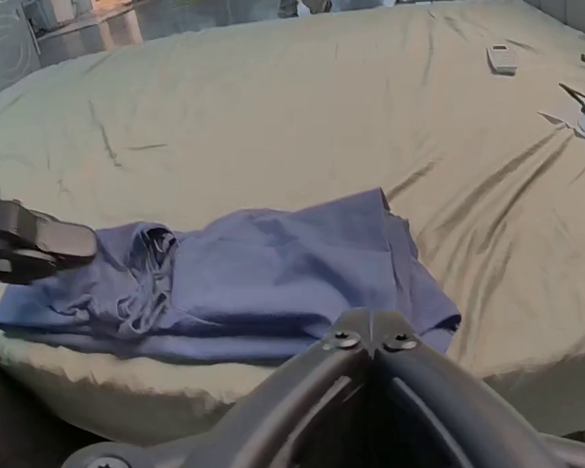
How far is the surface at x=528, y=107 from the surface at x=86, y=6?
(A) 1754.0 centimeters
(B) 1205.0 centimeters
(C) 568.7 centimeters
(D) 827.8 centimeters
(D) 827.8 centimeters
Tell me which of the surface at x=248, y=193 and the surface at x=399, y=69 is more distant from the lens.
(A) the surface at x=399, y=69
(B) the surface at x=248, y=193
(A) the surface at x=399, y=69
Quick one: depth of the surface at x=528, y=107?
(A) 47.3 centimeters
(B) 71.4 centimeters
(A) 47.3 centimeters
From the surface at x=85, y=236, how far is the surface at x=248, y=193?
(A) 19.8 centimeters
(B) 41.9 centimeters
(A) 19.8 centimeters
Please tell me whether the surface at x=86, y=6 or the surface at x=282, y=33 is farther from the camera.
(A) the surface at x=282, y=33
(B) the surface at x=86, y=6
(B) the surface at x=86, y=6
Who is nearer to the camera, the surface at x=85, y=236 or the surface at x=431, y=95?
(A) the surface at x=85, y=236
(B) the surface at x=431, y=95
(A) the surface at x=85, y=236
